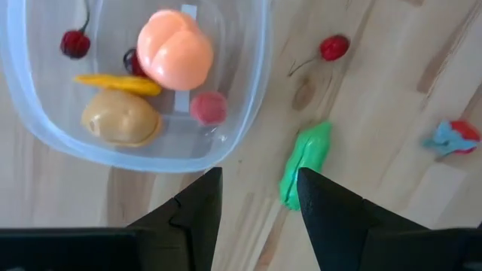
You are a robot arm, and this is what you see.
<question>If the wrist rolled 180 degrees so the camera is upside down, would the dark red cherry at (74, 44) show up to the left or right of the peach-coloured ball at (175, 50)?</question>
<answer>Right</answer>
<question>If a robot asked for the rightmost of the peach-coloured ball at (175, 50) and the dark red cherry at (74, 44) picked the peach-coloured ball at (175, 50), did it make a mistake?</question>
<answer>No</answer>
